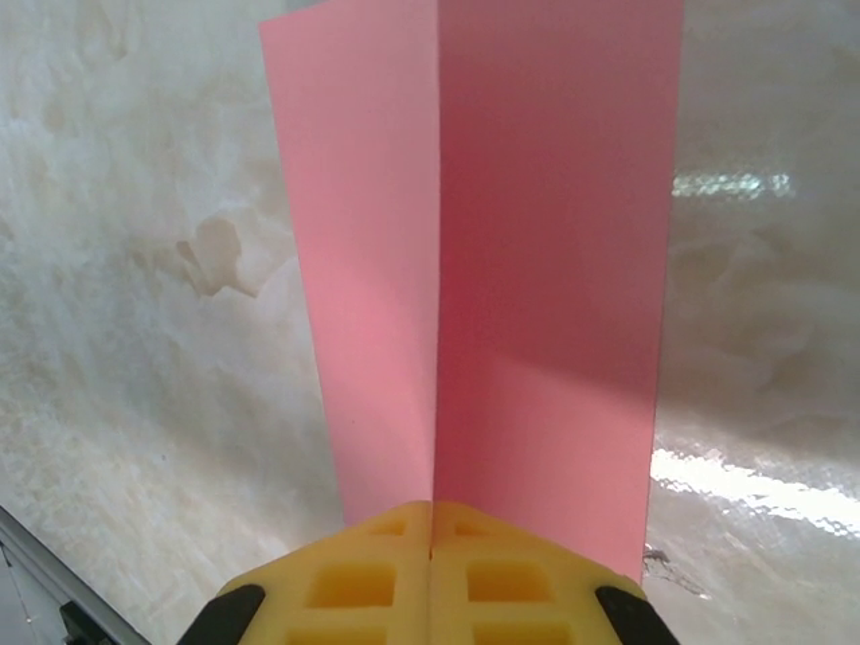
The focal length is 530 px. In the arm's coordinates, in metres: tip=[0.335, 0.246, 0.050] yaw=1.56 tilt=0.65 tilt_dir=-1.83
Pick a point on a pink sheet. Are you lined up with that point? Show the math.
Pink sheet: pixel (476, 147)
Where the gripper would land if it went straight down: (531, 439)
Offset right in the picture ~ -0.016 m
Offset up in the picture ~ 0.066 m
Picture right, in the arm's axes = (cos(yaw), sin(yaw)) = (cos(1.56), sin(1.56)) = (0.011, 1.000)
Picture up, in the arm's axes = (-sin(yaw), cos(yaw)) = (-1.000, 0.011)
Move = offset right * picture right + offset up * picture up = -0.016 * (0.011, 1.000) + 0.066 * (-1.000, 0.011) = (-0.066, -0.015) m
Target = tip + move = (0.335, 0.246) + (-0.066, -0.015) = (0.269, 0.231) m
Length of the move = sqrt((-0.066)**2 + (-0.015)**2) = 0.068 m
Lined up (within 0.02 m)? 0.068 >= 0.02, so no
